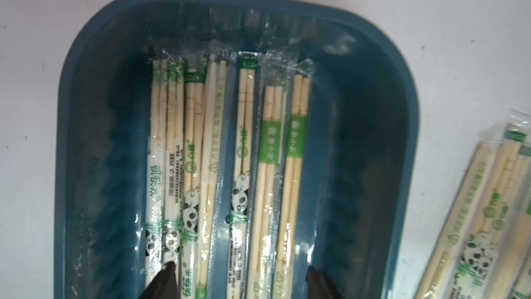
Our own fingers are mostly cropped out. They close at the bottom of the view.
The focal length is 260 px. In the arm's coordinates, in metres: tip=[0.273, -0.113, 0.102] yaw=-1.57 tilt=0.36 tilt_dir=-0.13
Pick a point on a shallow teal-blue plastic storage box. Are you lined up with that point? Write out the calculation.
Shallow teal-blue plastic storage box: at (377, 149)
Going straight down, the gripper lands at: (232, 200)
Offset right in the image ~ 0.079 m
Offset up in the image ~ 0.038 m
Image right, in the arm's axes = (cos(yaw), sin(yaw)) = (cos(-1.57), sin(-1.57)) = (0.001, -1.000)
Image up, in the arm's axes = (-sin(yaw), cos(yaw)) = (1.000, 0.001)
Move = offset right * image right + offset up * image up = 0.079 * (0.001, -1.000) + 0.038 * (1.000, 0.001) = (0.038, -0.079) m
New position = tip + move = (0.273, -0.113) + (0.038, -0.079) = (0.311, -0.192) m
Distance to move = sqrt(0.038**2 + (-0.079)**2) = 0.088 m
Lined up (within 0.02 m)? 0.088 >= 0.02, so no
